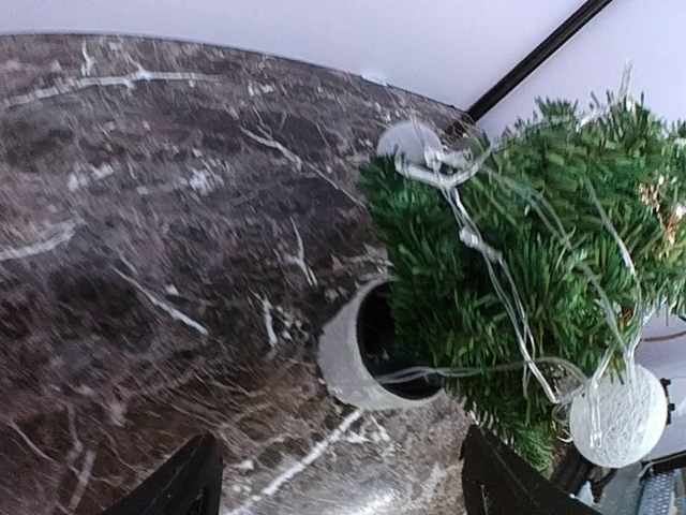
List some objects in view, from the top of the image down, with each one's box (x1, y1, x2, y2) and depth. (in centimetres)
- white cable: [396, 63, 636, 403], 13.8 cm
- green artificial garland: [360, 99, 686, 470], 17.0 cm

